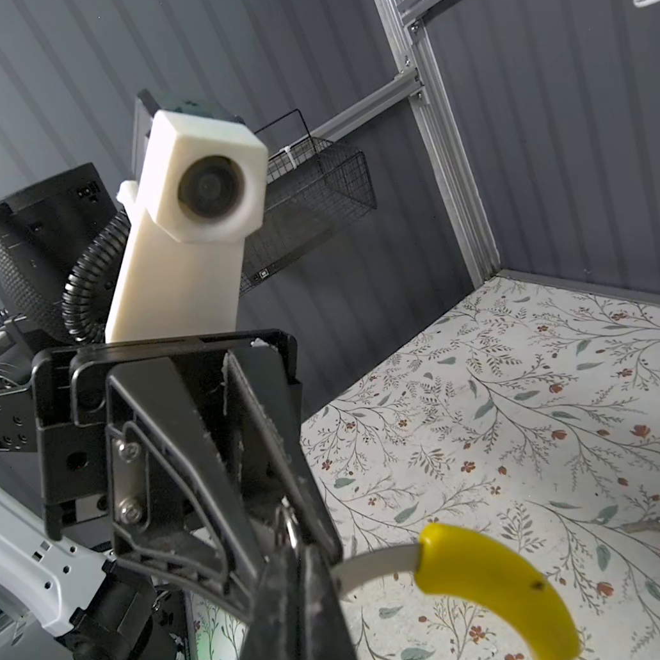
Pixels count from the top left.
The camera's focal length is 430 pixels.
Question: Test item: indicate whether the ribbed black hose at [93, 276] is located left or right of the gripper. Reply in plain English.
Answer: Aligning the TCP with the ribbed black hose at [93, 276] requires a shift to the left.

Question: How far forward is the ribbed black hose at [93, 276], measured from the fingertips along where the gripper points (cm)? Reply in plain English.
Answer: Projected onto the approach axis, the distance from the fingertips to the ribbed black hose at [93, 276] comes to 12.5 cm.

